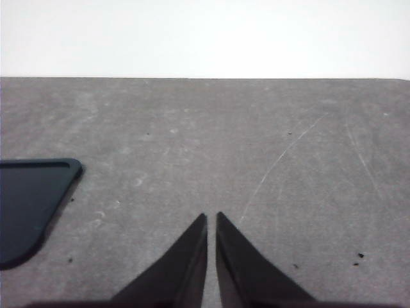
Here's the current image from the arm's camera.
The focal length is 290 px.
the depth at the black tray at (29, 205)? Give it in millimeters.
309 mm.

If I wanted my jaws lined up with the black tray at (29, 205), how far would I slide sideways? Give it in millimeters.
Left by 193 mm.

